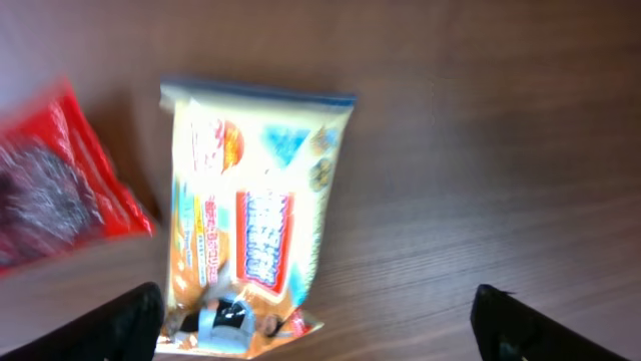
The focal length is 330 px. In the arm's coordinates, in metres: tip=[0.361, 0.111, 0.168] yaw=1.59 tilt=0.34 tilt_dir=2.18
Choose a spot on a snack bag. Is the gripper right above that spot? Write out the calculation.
Snack bag: at (254, 221)
Spot straight below the gripper: (262, 184)
Error right in the picture: about -0.005 m
Error up in the picture: about -0.026 m
Picture right, in the arm's axes = (cos(yaw), sin(yaw)) = (cos(1.59), sin(1.59)) = (-0.019, 1.000)
Picture up, in the arm's axes = (-sin(yaw), cos(yaw)) = (-1.000, -0.019)
Move = error right * picture right + error up * picture up = -0.005 * (-0.019, 1.000) + (-0.026) * (-1.000, -0.019) = (0.026, -0.005) m
Target = tip + move = (0.361, 0.111) + (0.026, -0.005) = (0.387, 0.106) m
Length of the move = sqrt(0.026^2 + (-0.005)^2) = 0.026 m
Lined up (within 0.02 m)? 0.026 >= 0.02, so no
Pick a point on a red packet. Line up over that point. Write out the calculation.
Red packet: at (50, 191)
Spot straight below the gripper: (262, 184)
Error right in the picture: about -0.129 m
Error up in the picture: about 0.001 m
Picture right, in the arm's axes = (cos(yaw), sin(yaw)) = (cos(1.59), sin(1.59)) = (-0.019, 1.000)
Picture up, in the arm's axes = (-sin(yaw), cos(yaw)) = (-1.000, -0.019)
Move = error right * picture right + error up * picture up = -0.129 * (-0.019, 1.000) + 0.001 * (-1.000, -0.019) = (0.001, -0.129) m
Target = tip + move = (0.361, 0.111) + (0.001, -0.129) = (0.362, -0.018) m
Length of the move = sqrt(0.001^2 + (-0.129)^2) = 0.129 m
Lined up before moving (within 0.02 m)? 0.129 >= 0.02, so no
